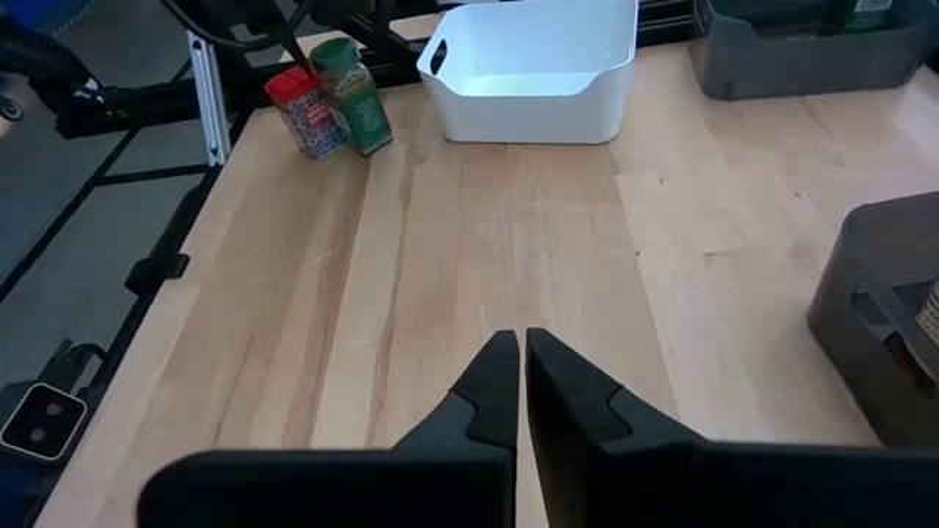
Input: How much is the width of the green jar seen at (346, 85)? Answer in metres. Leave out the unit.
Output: 0.047
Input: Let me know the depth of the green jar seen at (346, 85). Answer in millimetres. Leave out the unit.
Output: 447
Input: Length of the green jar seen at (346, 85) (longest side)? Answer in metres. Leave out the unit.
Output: 0.111
